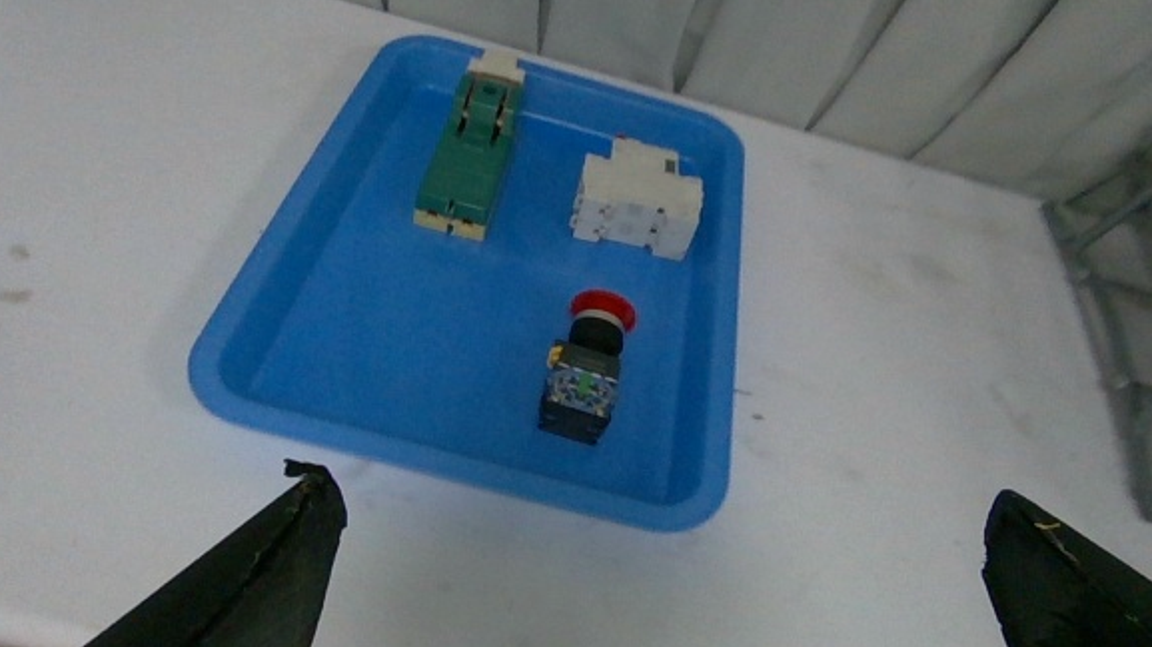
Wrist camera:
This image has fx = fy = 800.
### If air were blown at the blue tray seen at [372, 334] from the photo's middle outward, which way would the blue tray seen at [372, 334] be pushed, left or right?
Left.

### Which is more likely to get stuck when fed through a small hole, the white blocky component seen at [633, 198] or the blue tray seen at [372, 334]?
The blue tray.

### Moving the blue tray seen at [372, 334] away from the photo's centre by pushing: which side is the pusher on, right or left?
Right.

